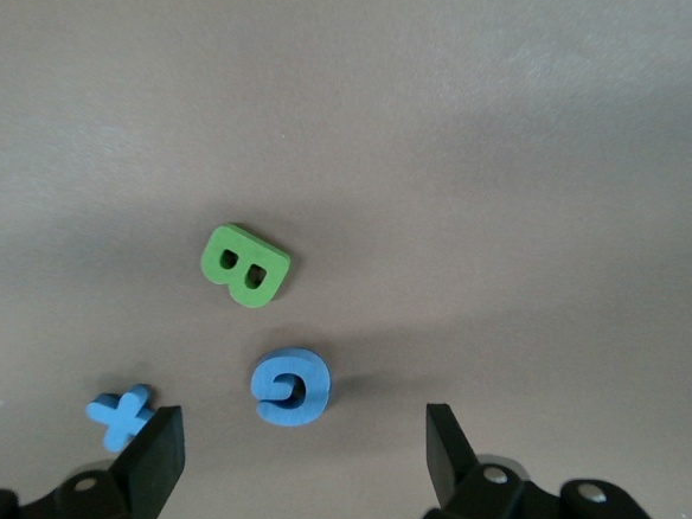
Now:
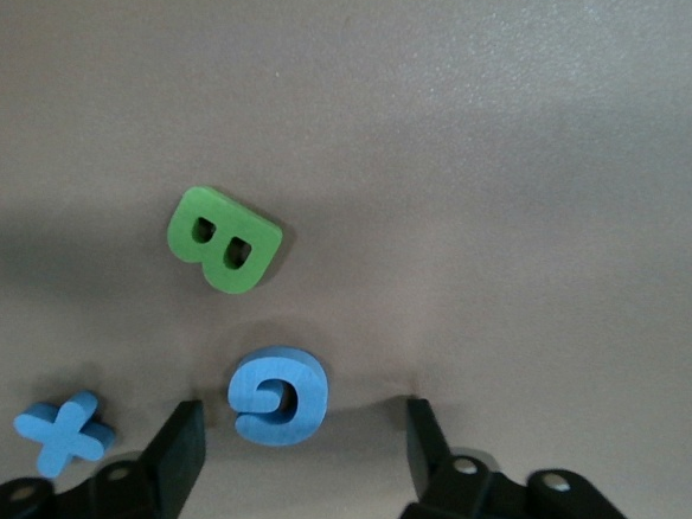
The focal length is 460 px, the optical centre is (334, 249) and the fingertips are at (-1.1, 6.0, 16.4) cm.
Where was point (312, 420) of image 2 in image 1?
[317, 405]
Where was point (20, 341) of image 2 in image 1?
[88, 346]
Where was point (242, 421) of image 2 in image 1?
[262, 406]
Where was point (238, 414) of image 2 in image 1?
[259, 401]
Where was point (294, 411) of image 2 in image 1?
[303, 398]
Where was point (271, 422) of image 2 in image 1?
[285, 407]
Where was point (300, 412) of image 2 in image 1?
[308, 399]
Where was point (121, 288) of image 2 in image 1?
[165, 303]
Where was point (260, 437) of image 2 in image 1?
[276, 419]
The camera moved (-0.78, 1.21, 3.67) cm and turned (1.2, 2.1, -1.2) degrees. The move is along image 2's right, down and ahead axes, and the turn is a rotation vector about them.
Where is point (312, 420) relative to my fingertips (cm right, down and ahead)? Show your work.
In image 1: (317, 405)
Lens distortion: small
With the camera's turn undone = (317, 405) rotated by (-1.2, -2.1, 1.2) degrees = (296, 416)
Parallax in x = 296 − 312 = -16 px
Pixels from centre = 296 − 334 = -38 px
Depth = (focal length × move right − pixels from centre × move ahead) / parallax = (460 × (-0.78) − (-38) × 3.67) / (-16) = (-358.8 − (-139.46)) / (-16) = -219.34 / (-16) = 13.7 cm
Right of the camera = (x − centre x) × depth / focal length = (312 − 334) × 13.7 / 460 = -0.7 cm
Down from the camera = (y − centre y) × depth / focal length = (420 − 249) × 13.7 / 460 = 5.1 cm
From the fingertips = (right, down, depth) − fingertips = (-0.7, 5.1, 13.7) − (-1.1, 6.0, 16.4) = (0.4, -0.9, -2.7) cm
Between the fingers? maybe
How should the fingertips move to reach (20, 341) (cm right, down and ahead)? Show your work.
In image 1: (88, 346)
Lens distortion: small
With the camera's turn undone = (88, 346) rotated by (-1.2, -2.1, 1.2) degrees = (63, 353)
Parallax in x = 63 − 20 = 43 px
Pixels from centre = 63 − 334 = -271 px
Depth = (focal length × move right − pixels from centre × move ahead) / parallax = (460 × (-0.78) − (-271) × 3.67) / 43 = (-358.8 − (-994.57)) / 43 = 635.77 / 43 = 14.8 cm
Right of the camera = (x − centre x) × depth / focal length = (20 − 334) × 14.8 / 460 = -10.1 cm
Down from the camera = (y − centre y) × depth / focal length = (341 − 249) × 14.8 / 460 = 3.0 cm
From the fingertips = (right, down, depth) − fingertips = (-10.1, 3.0, 14.8) − (-1.1, 6.0, 16.4) = (-9.0, -3.0, -1.6) cm
Between the fingers? no
